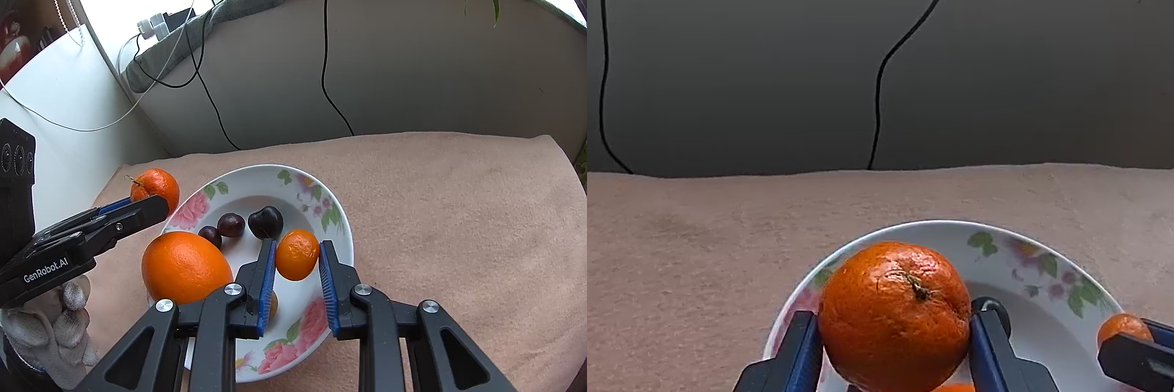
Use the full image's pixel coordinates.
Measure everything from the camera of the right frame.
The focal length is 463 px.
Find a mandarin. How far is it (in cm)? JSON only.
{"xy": [896, 318], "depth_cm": 10.2}
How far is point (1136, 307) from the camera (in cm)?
26.0
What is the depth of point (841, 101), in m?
0.395
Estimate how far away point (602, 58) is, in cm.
28.9
